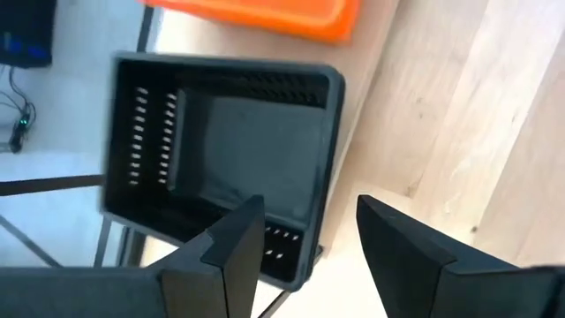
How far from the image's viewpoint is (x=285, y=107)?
21.8 cm

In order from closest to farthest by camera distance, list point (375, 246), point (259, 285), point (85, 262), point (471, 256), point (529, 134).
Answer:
point (471, 256)
point (375, 246)
point (529, 134)
point (259, 285)
point (85, 262)

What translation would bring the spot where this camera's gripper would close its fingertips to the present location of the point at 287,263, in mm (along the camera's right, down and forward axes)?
(-9, 45, 69)

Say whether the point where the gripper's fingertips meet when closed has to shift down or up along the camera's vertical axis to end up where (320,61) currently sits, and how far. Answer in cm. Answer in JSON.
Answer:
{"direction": "up", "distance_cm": 9.1}

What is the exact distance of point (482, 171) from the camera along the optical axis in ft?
0.658

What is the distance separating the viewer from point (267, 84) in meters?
0.181

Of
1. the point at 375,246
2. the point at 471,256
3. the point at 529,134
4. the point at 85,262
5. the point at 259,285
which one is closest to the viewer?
the point at 471,256

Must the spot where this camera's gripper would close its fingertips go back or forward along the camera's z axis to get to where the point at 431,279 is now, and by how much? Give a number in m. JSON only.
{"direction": "back", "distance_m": 0.048}

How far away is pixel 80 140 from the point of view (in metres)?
1.762

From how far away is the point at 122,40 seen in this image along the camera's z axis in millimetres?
1571

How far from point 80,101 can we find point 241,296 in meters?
2.121

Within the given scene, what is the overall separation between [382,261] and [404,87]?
173 millimetres

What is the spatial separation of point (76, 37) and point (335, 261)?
7.069 ft

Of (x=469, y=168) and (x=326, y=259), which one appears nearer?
(x=469, y=168)

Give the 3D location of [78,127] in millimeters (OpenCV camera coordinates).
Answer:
(-1289, -212, 1763)

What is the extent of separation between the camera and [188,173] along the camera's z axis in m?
0.252

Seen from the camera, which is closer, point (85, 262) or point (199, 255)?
point (199, 255)

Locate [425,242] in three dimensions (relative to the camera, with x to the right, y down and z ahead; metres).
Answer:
(0.034, 0.019, 0.068)

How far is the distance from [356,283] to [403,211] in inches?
2.87

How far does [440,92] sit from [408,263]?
180 mm

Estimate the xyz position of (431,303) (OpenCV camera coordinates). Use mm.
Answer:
(32, 31, 61)

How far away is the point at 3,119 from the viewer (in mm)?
2078

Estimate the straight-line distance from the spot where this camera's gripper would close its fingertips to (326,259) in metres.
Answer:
0.157

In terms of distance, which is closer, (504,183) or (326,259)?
(504,183)

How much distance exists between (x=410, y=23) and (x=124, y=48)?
1753 mm

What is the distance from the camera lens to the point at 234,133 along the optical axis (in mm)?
235

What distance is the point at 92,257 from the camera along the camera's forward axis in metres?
1.767
